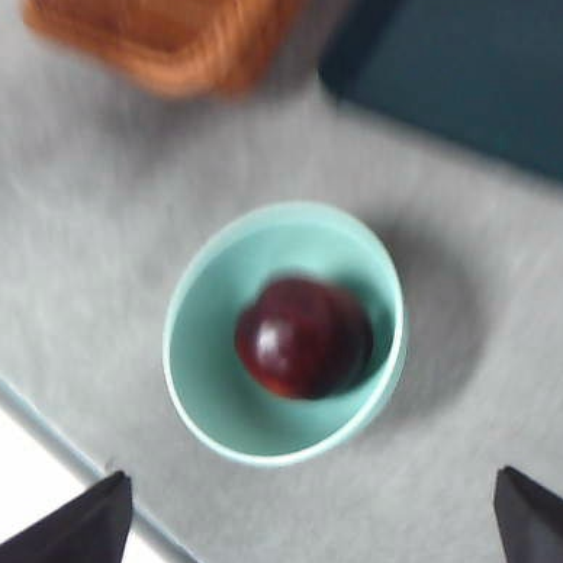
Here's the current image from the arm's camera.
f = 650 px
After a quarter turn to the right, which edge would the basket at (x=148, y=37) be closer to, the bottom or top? Top
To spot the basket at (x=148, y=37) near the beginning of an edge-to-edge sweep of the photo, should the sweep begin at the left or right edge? Left
